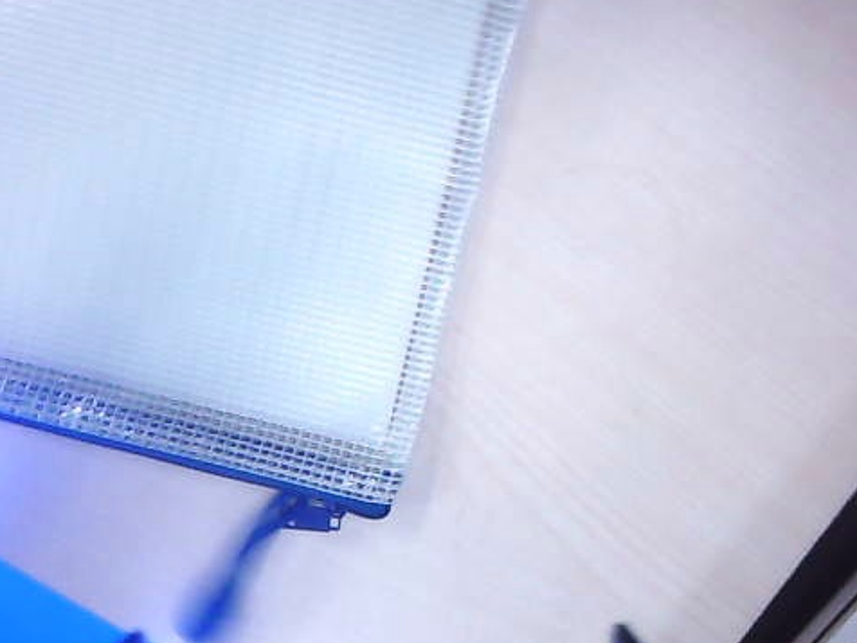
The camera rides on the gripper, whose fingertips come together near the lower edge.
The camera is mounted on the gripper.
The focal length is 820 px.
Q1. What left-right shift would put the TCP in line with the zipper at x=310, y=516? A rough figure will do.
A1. Lining my fingers up with the zipper at x=310, y=516 takes a sideways move of 4 cm to the left.

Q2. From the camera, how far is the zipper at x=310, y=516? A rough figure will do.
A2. Relative to the camera, the zipper at x=310, y=516 sits at a depth of 26 cm.

